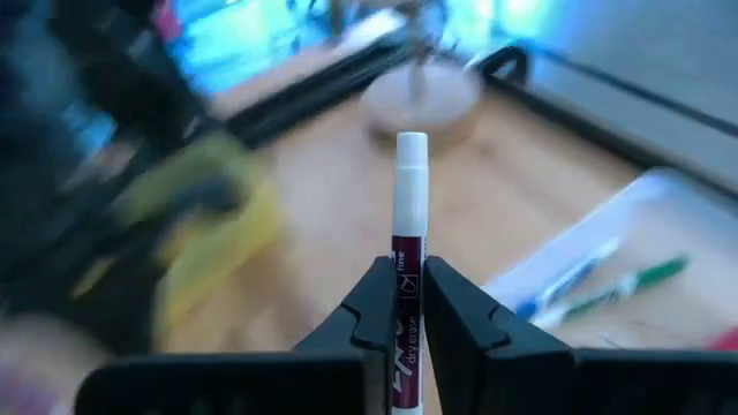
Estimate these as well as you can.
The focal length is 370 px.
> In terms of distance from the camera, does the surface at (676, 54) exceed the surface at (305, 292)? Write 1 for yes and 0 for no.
1
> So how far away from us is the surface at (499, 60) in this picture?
47.1 cm
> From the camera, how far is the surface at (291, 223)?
38.6 cm
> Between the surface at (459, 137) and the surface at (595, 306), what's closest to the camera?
The surface at (595, 306)
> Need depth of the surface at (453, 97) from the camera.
42.1 cm
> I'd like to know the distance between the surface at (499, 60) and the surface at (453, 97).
10.6 cm
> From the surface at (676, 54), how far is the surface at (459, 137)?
202.7 cm
